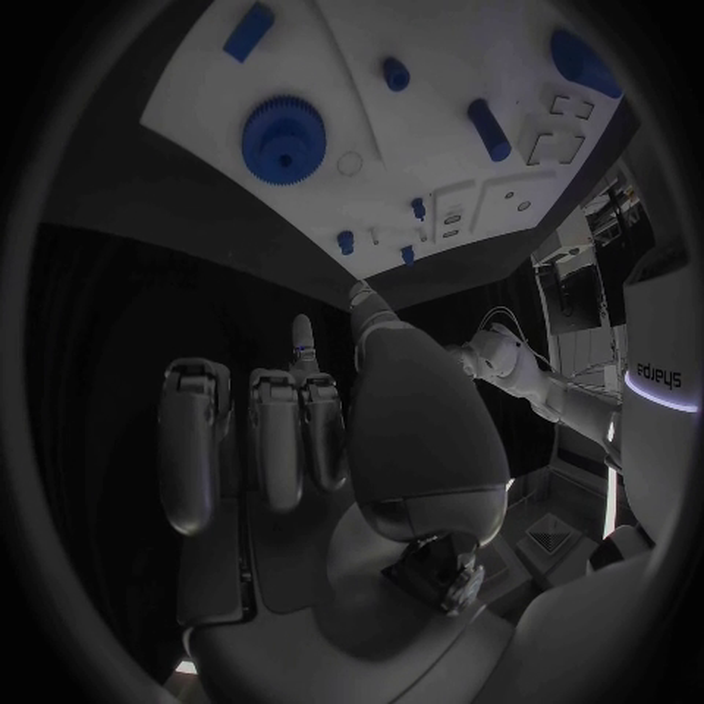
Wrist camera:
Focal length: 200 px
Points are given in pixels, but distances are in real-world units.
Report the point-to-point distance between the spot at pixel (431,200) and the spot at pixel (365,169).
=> 9.9 cm
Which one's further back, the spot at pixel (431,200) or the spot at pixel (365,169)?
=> The spot at pixel (431,200)
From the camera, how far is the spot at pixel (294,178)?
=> 12.6 cm
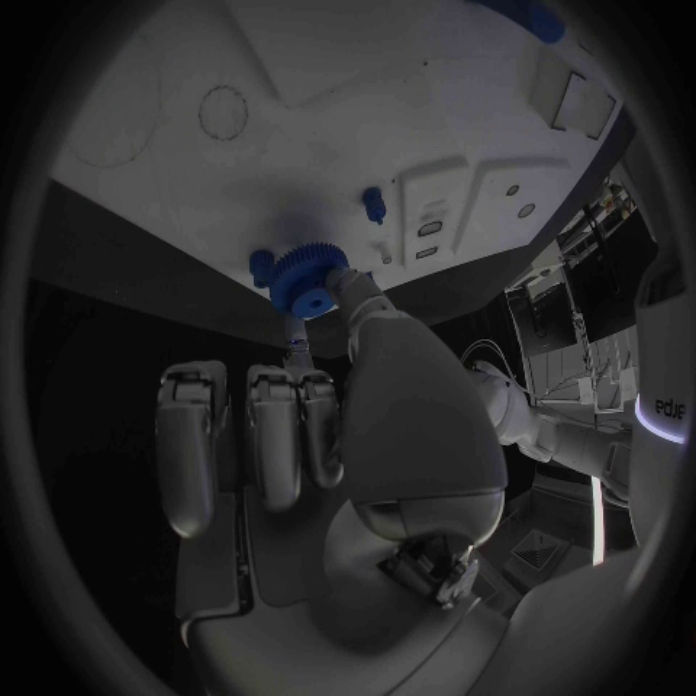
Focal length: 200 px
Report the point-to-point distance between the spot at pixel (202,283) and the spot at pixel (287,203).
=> 11.2 cm
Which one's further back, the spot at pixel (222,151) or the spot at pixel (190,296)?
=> The spot at pixel (190,296)
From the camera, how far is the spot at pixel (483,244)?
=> 19.7 cm
